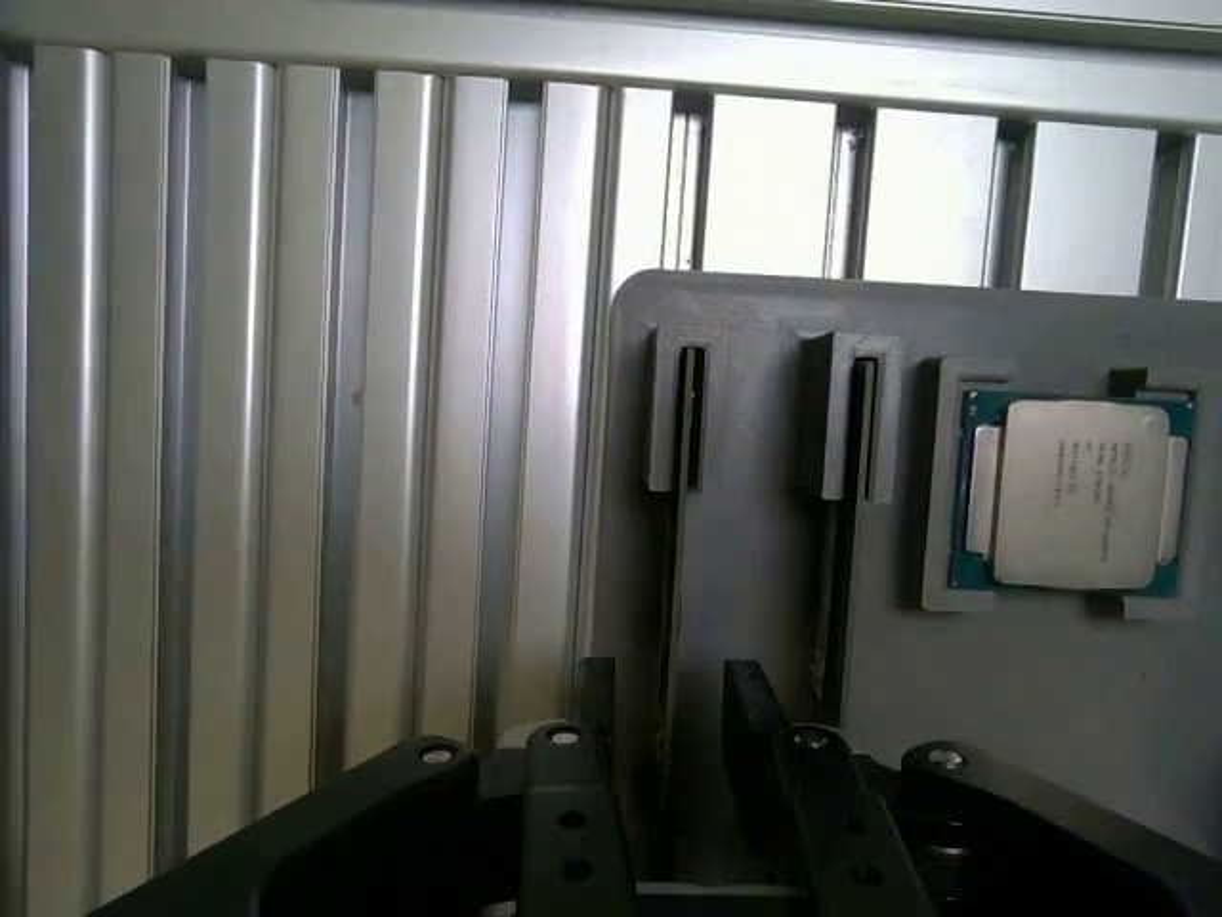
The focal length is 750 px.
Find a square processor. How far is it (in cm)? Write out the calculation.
Pixel: (1072, 482)
Endpoints: (959, 487), (1180, 500)
Size in pixels = √((1180 - 959)² + (500 - 487)²) = 221 px
True size ≈ 5.1 cm
Depth = focal length × true size / size in pixels = 750 × 5.1 / 221 = 17.3 cm
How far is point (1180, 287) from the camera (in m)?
0.18
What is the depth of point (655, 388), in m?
0.16
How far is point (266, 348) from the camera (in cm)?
18.5
